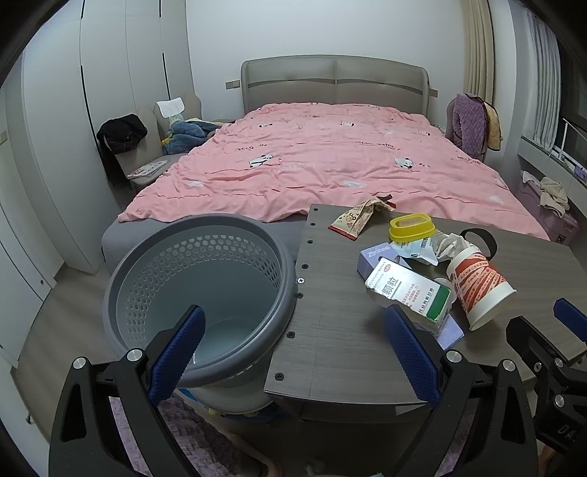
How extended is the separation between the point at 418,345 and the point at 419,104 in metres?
2.449

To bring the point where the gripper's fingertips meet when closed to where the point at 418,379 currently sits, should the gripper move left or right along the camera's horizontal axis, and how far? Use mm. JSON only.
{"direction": "right", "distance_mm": 49}

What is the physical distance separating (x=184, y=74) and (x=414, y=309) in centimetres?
287.7

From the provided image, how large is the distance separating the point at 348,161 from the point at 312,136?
1.198ft

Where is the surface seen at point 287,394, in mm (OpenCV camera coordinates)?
(-6, 130, 175)

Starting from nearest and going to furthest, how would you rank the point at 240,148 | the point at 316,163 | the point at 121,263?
the point at 121,263 → the point at 316,163 → the point at 240,148

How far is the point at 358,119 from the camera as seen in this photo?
4.826ft

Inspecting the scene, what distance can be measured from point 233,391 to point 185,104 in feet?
7.164

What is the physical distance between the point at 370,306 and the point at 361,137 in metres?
1.054

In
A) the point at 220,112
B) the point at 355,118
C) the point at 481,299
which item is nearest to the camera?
the point at 481,299

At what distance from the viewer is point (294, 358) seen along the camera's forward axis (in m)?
0.203

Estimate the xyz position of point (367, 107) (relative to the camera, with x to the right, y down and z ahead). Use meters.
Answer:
(0.662, -1.308, 1.691)

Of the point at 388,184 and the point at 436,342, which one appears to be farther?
the point at 388,184

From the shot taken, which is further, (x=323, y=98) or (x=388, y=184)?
(x=323, y=98)

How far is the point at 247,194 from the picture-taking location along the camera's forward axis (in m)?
0.653

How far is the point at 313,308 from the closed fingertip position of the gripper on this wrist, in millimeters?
119

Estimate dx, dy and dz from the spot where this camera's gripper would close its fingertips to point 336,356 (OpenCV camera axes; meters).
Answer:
(0.041, 0.068, 0.071)

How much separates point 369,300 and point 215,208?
52.0cm

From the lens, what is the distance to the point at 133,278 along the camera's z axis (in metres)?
0.283

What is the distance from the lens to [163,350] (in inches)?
2.74

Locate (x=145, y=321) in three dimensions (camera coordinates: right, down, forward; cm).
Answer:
(-23.8, 11.2, 29.0)

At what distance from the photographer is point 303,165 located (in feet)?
2.429

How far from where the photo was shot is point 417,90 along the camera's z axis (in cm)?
154.2

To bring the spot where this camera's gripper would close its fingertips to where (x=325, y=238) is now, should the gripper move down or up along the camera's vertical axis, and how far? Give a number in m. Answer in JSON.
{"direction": "up", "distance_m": 0.052}

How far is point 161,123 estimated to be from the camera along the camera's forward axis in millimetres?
1451

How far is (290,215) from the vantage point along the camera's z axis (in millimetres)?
592
